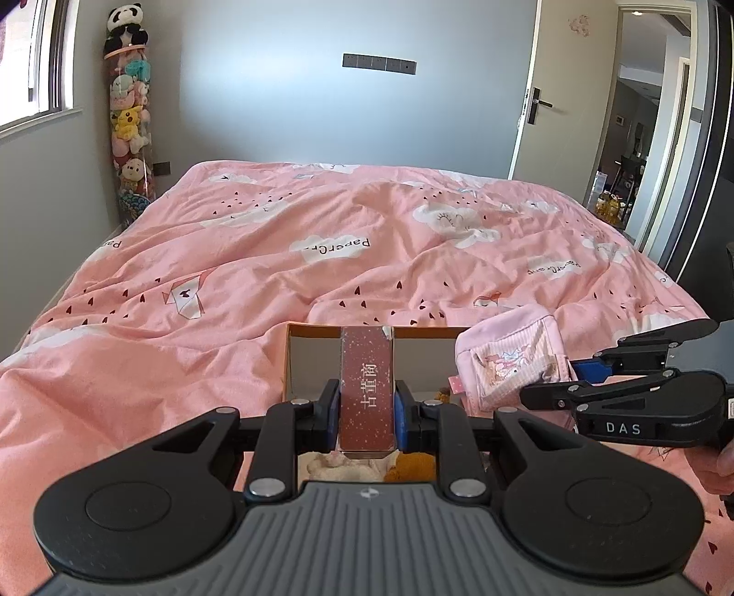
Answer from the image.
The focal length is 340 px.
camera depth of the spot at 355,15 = 4.8 feet
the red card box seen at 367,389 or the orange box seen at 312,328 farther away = The orange box
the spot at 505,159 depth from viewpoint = 7.0 feet
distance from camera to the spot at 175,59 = 4.5 feet
